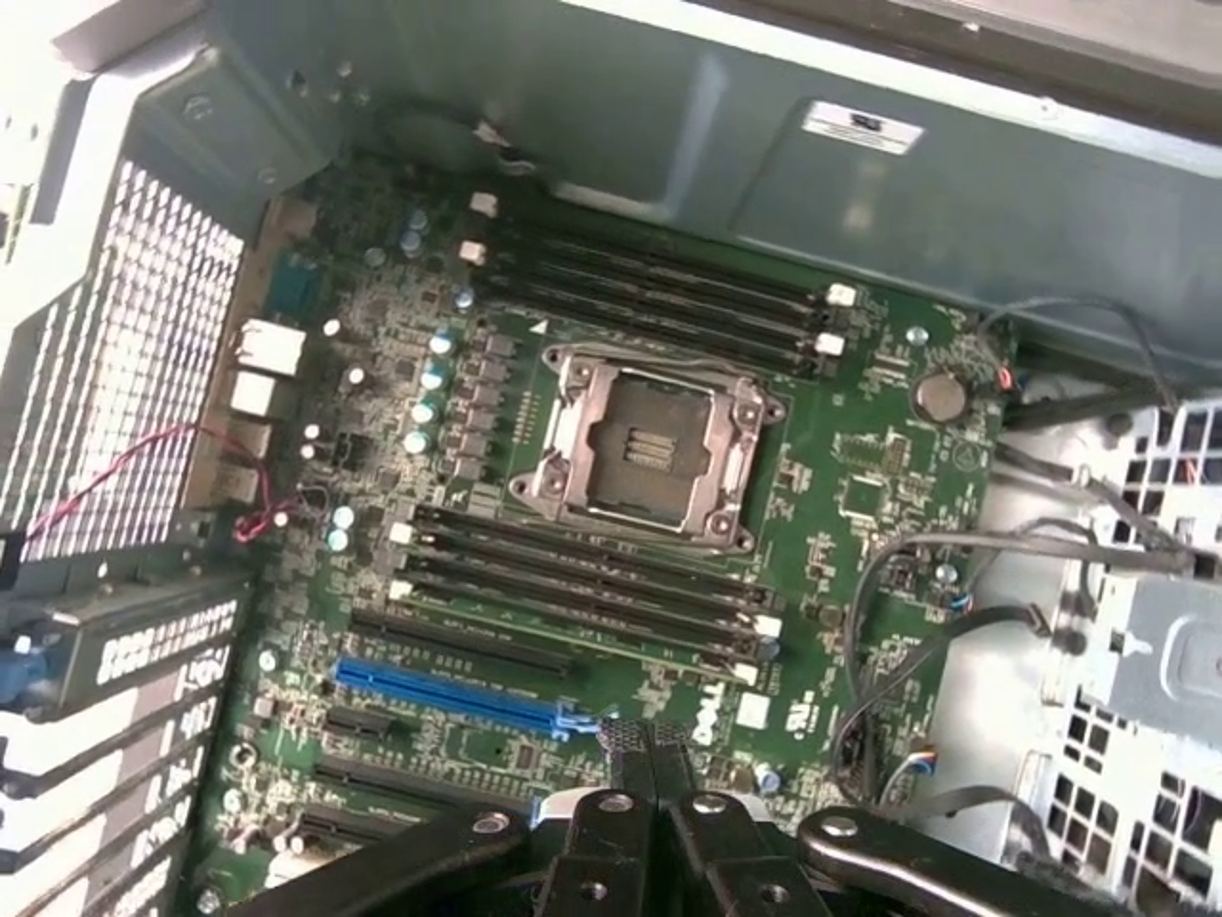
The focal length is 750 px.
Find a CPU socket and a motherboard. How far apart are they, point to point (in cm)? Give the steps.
CPU socket: at (652, 444), depth ≈ 31.2 cm
Motherboard: at (600, 457), depth ≈ 31.1 cm
Difference across the image ≈ 2.2 cm
Depth difference = 31.2 − 31.1 = 0.1 cm
Distance = √(difference across the image² + depth difference²) = √(2.2² + 0.1²) = 2.2 cm
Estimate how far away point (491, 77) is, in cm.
23.5
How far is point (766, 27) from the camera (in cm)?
16.7
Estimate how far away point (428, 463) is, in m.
0.311
